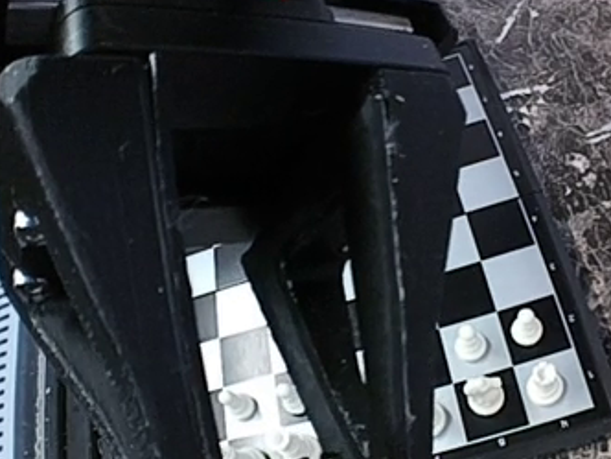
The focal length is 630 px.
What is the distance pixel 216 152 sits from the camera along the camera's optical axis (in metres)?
0.127

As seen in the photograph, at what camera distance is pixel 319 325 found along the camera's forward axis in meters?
0.132

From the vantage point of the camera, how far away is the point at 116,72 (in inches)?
3.18

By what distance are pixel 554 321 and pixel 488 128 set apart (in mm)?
135

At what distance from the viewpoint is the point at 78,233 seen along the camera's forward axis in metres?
0.076

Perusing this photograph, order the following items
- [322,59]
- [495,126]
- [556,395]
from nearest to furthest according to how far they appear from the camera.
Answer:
1. [322,59]
2. [556,395]
3. [495,126]

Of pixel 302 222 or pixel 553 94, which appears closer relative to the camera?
pixel 302 222

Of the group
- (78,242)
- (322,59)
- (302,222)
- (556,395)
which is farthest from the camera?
(556,395)

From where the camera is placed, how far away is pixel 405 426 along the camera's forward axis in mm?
99

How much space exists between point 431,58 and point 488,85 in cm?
30.6

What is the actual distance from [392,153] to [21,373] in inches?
16.32

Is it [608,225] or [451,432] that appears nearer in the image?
[451,432]

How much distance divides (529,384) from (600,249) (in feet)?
0.317

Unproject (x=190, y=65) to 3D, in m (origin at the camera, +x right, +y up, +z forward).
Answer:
(-0.017, 0.024, 0.091)

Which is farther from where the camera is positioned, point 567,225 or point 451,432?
point 567,225

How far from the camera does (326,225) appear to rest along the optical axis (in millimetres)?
127

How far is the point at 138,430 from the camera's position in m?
0.079

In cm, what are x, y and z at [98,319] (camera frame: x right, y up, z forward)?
(-2.6, -1.1, 7.7)

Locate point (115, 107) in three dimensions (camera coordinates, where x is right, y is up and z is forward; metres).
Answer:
(-0.025, 0.016, 0.080)

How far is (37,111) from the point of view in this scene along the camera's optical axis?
7.5 centimetres

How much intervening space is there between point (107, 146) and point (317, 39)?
0.041m

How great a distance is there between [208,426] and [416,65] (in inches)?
2.77

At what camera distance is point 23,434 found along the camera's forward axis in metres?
0.401
